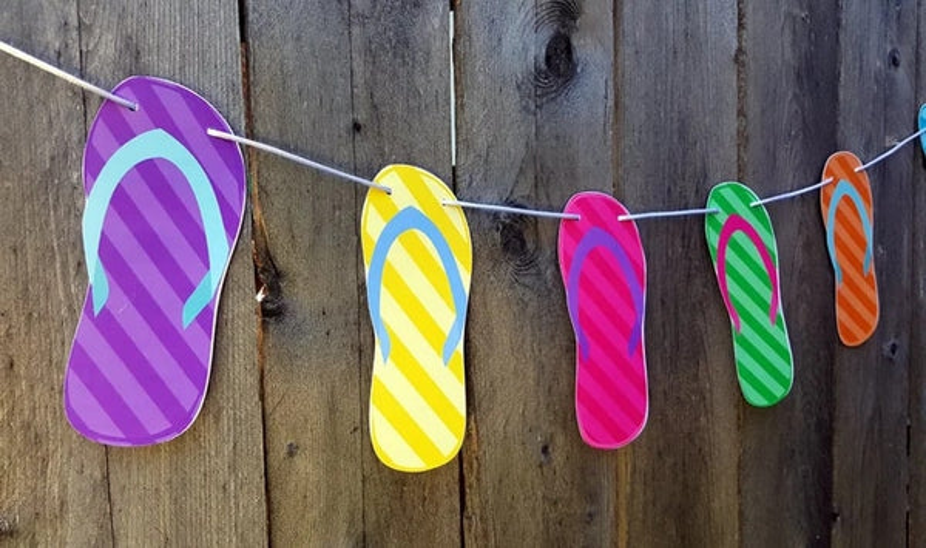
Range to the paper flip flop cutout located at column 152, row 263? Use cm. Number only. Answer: 77.8
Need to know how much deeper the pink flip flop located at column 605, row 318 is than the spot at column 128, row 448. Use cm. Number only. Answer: 15.4
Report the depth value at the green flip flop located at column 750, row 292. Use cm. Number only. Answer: 102.6
